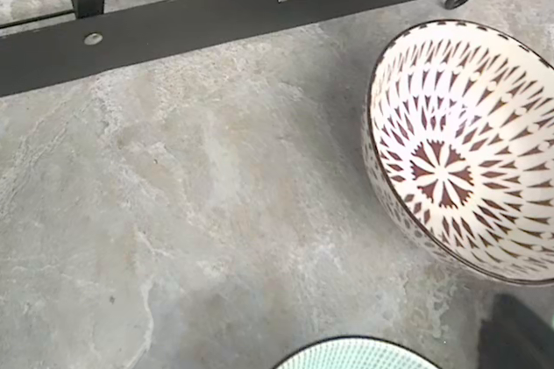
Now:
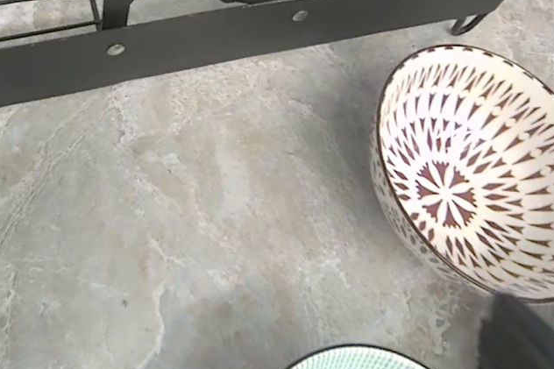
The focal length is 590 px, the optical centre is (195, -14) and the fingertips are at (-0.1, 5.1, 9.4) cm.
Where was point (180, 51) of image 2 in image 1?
[162, 37]
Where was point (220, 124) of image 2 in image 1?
[207, 110]
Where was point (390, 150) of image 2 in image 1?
[383, 131]
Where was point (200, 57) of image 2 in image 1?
[184, 42]
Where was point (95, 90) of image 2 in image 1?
[77, 81]
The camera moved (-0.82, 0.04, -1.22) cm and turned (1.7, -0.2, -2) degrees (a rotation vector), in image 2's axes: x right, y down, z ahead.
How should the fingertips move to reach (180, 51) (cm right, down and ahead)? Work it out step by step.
Same point in image 1: (162, 37)
Lens distortion: small
Without the rotation = (162, 37) rotated by (-1.7, 0.2, 2) degrees = (162, 54)
Disparity in x = 162 - 180 = -18 px
Pixels from centre = 162 - 195 = -33 px
Depth = (focal length × move right - pixels from centre × move ahead) / disparity = (590 × (-0.82) - (-33) × (-1.22)) / (-18) = (-483.8 - 40.26) / (-18) = -524.06 / (-18) = 29.1 cm
Right of the camera ≈ -0.7 cm
Down from the camera ≈ 3.0 cm
From the fingertips = (right, down, depth) - fingertips = (-0.7, 3.0, 29.1) - (-0.1, 5.1, 9.4) = (-0.6, -2.1, 19.7) cm
Would closing now pinch that exact spot? no
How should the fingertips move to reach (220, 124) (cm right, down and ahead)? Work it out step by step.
Same point in image 1: (207, 110)
Lens distortion: small, but non-square pixels can throw off triangulation
Estimated depth ≈ 32.4 cm
Right of the camera ≈ 1.4 cm
Down from the camera ≈ 7.0 cm
From the fingertips = (right, down, depth) - fingertips = (1.4, 7.0, 32.4) - (-0.1, 5.1, 9.4) = (1.5, 1.9, 23.0) cm
Would closing now pinch that exact spot? no
